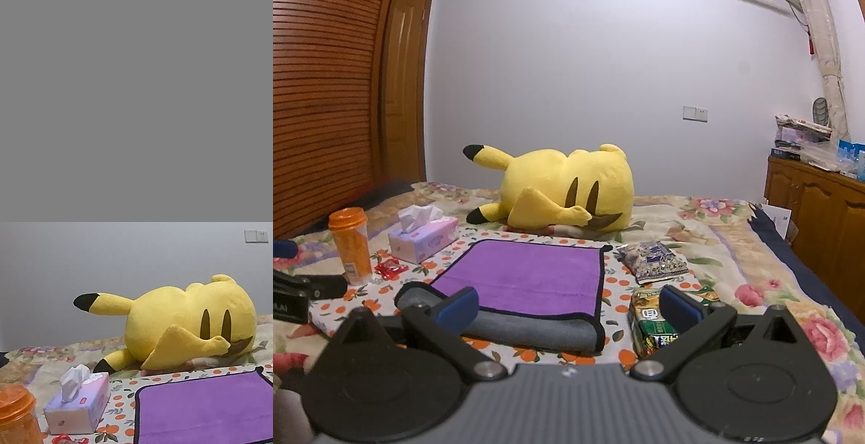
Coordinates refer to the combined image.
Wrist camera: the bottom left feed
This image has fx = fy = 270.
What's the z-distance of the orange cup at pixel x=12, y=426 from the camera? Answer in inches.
It's about 12.0 in away.
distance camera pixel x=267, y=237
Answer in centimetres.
164.5 cm.
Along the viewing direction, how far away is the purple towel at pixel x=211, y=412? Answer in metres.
About 0.455 m from the camera.
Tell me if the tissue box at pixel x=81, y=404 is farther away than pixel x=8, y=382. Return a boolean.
false
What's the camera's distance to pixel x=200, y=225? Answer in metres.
Around 1.669 m.
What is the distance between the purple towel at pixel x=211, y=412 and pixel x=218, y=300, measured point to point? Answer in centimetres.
Roughly 36.9 cm.
